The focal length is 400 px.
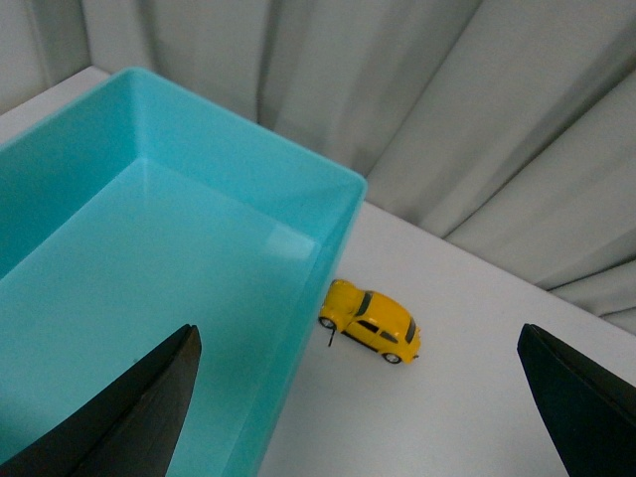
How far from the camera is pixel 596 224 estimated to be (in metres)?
0.399

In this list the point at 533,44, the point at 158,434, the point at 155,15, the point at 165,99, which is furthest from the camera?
the point at 155,15

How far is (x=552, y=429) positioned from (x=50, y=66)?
55.3 centimetres

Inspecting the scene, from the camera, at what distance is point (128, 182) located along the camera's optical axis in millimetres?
405

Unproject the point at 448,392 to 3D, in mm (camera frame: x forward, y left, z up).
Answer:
(383, -127, -143)

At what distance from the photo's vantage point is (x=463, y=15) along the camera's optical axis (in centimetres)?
32.2

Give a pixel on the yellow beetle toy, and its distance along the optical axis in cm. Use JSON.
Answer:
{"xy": [371, 320], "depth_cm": 35.5}

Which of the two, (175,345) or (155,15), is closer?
(175,345)

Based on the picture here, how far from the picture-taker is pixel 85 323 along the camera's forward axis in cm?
31.0

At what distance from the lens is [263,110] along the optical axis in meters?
0.460

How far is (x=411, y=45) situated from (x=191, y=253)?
277 mm

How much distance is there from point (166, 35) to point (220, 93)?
0.269ft

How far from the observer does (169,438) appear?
0.277 ft

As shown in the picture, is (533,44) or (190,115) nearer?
(533,44)

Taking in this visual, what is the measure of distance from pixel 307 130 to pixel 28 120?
0.968 feet

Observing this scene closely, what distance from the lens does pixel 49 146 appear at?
30.1 cm

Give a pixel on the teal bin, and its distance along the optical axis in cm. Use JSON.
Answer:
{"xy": [149, 288], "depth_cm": 34.4}

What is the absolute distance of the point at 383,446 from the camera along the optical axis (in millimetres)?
334

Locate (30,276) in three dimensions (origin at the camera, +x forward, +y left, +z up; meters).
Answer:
(0.318, 0.233, -0.026)
